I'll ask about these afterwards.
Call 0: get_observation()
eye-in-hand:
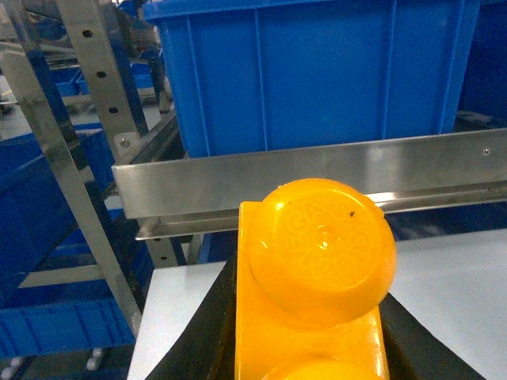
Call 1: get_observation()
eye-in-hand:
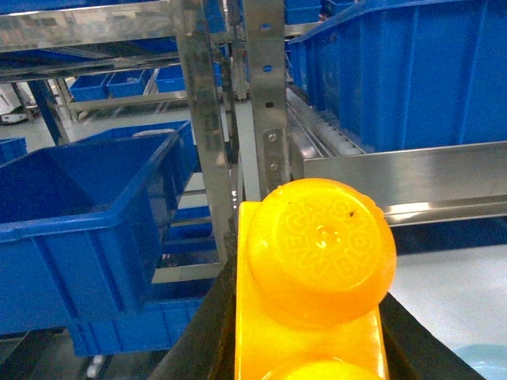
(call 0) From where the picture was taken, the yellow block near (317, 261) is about 6.2 centimetres away.
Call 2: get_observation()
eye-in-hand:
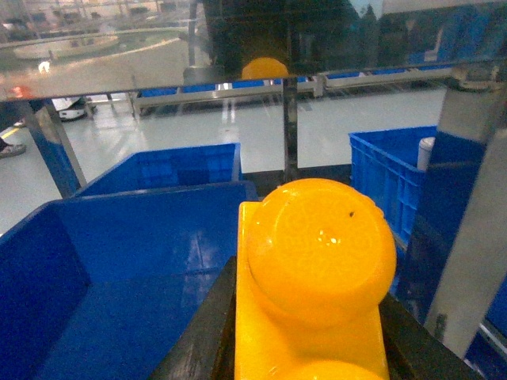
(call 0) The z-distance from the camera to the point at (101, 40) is 41.1 centimetres.
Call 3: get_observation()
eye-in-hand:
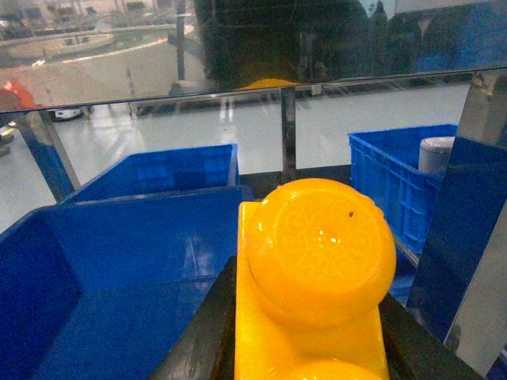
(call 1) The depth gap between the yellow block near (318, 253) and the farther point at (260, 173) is 46.2 centimetres.
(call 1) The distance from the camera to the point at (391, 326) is 6.7 centimetres.
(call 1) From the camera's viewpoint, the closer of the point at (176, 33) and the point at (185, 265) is the point at (176, 33).
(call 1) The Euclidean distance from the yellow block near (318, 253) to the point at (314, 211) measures 0.9 centimetres.
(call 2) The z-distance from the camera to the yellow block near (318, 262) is 6.0 centimetres.
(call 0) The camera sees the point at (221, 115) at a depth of 35.3 centimetres.
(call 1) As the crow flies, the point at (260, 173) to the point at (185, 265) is 23.0 centimetres.
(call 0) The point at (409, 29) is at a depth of 32.0 centimetres.
